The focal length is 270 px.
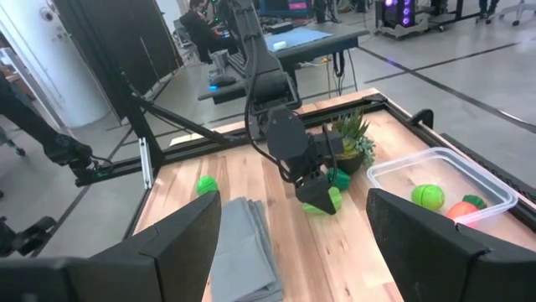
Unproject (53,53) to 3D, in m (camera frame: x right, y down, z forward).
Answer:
(-2.850, -1.299, 3.546)

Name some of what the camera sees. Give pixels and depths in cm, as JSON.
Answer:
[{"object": "green ball", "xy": [429, 195], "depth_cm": 46.8}]

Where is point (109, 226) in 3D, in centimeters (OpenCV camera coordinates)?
(-121.2, 56.5, 204.2)

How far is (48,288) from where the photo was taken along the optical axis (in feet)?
0.118

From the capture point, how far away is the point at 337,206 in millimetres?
535

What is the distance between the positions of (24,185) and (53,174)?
28.6 cm

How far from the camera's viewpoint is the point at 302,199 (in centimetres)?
43.2

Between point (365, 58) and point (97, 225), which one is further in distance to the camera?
point (365, 58)

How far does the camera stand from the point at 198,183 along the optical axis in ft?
2.184

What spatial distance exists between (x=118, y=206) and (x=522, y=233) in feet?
8.183

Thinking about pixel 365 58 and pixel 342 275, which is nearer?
pixel 342 275

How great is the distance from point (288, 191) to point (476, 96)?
103.34 inches

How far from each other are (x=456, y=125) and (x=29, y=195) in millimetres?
4013

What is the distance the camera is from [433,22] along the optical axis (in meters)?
4.338

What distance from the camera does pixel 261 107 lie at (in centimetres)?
44.3

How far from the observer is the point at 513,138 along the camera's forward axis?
73.42 inches

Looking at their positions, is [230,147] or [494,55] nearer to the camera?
[230,147]

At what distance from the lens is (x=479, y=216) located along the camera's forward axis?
0.404 m
